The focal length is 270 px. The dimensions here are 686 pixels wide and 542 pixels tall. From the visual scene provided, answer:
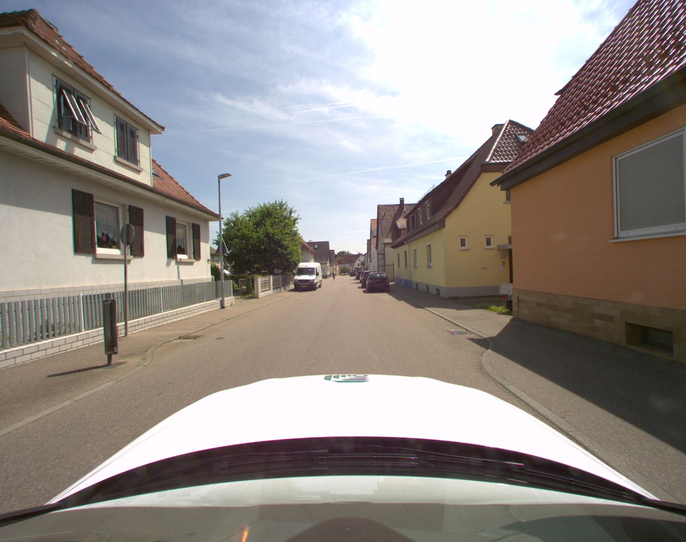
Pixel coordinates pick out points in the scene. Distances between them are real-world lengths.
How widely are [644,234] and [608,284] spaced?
1.02 meters

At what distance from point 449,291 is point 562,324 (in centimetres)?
741

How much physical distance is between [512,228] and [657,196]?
3585 mm

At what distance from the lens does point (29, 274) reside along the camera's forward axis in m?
6.17

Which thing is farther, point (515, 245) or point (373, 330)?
point (515, 245)

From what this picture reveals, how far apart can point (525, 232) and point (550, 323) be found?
2329 millimetres

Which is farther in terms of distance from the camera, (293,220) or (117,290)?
(293,220)

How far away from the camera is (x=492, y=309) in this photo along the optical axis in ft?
29.7

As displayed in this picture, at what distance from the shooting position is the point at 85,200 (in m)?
7.54

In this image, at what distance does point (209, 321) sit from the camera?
31.2 ft

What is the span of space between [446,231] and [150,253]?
12.6m

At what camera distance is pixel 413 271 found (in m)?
20.3

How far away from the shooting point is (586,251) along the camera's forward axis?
17.4ft

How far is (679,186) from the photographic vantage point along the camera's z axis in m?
3.78

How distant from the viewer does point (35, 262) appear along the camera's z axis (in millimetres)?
6294

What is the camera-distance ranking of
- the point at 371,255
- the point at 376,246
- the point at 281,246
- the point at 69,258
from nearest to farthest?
the point at 69,258 < the point at 281,246 < the point at 376,246 < the point at 371,255

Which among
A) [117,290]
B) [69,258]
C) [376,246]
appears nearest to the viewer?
[69,258]

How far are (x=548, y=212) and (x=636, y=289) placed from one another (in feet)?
8.05

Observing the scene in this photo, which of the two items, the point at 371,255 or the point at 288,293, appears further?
the point at 371,255

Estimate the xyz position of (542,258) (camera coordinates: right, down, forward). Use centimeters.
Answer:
(477, -30, 655)

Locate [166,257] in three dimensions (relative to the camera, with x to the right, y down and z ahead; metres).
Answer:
(-7.03, -0.51, 10.81)

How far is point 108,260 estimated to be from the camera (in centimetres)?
818

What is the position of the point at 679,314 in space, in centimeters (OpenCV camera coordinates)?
(466, 59, 379)
